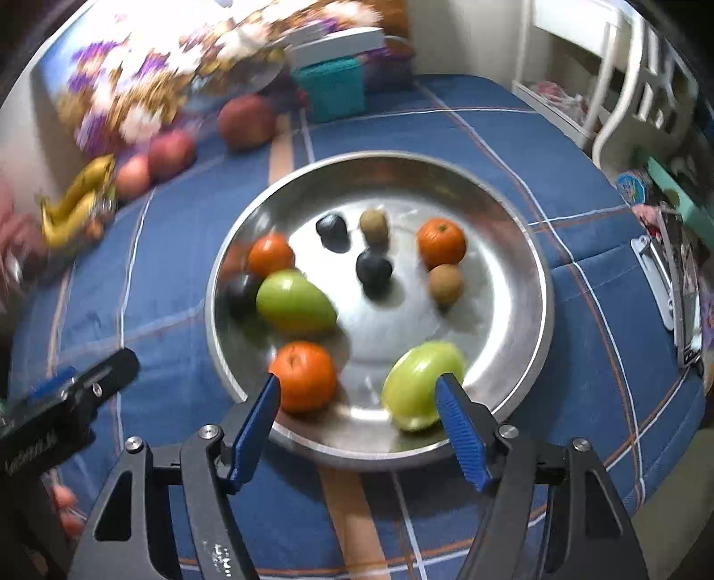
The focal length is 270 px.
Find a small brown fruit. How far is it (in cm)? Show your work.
Location: (445, 279)
Opposite edges: (436, 266), (455, 302)
Size in the image = √((455 − 436)² + (302 − 266)²) = 41 px
Physical size ≈ 2.6 cm
Distance from the camera = focal length × physical size ÷ size in the image = 270 × 2.6 ÷ 41 = 17.1 cm
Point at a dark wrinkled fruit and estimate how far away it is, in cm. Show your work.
Location: (373, 267)
Opposite edges: (358, 279), (390, 262)
Size in the image = √((390 − 358)² + (279 − 262)²) = 36 px
Physical size ≈ 2.4 cm
Distance from the camera = focal length × physical size ÷ size in the image = 270 × 2.4 ÷ 36 = 18.0 cm
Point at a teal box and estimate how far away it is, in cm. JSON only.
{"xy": [333, 85], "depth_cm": 24.9}
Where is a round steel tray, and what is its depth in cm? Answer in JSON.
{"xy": [499, 323], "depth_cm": 16.6}
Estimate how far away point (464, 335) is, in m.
0.171
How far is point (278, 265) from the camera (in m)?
0.179
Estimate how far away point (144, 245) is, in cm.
24.7
